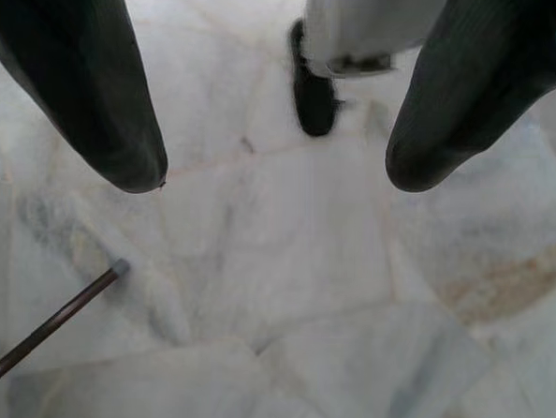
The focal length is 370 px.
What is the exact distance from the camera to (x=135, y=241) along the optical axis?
64.9 cm

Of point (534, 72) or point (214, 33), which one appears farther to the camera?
point (214, 33)

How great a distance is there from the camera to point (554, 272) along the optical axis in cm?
69.3

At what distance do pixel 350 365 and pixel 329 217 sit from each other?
275 mm

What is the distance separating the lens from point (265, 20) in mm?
631

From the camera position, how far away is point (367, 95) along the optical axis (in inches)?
25.51

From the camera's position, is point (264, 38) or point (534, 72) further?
point (264, 38)

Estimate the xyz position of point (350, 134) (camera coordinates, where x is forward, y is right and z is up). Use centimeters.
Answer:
(65.0, 12.6, 13.1)

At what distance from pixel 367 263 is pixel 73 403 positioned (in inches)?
24.76

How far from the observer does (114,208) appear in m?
0.645

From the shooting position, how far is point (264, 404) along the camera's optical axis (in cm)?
68.0

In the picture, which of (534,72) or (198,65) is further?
(198,65)

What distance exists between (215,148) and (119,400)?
1.678 ft

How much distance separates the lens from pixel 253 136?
0.644 m

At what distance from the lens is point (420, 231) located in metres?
0.667

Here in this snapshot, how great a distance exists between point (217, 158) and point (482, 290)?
21.11 inches

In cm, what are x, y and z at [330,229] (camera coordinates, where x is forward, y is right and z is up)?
(65.7, 9.3, -3.5)

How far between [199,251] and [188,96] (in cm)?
27.1

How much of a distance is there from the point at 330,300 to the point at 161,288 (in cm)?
30.3

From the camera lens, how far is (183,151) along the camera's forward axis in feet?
2.103

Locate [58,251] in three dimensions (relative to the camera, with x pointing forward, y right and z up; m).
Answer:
(0.647, -0.390, -0.075)
